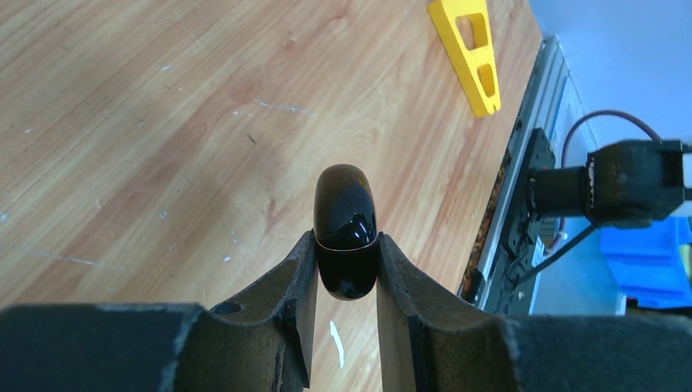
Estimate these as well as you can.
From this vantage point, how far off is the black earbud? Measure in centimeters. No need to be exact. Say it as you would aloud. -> Twelve centimetres
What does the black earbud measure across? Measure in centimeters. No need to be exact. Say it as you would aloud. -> Two centimetres
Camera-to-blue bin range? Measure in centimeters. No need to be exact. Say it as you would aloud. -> Sixty-two centimetres
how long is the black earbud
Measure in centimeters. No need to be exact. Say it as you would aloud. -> Five centimetres
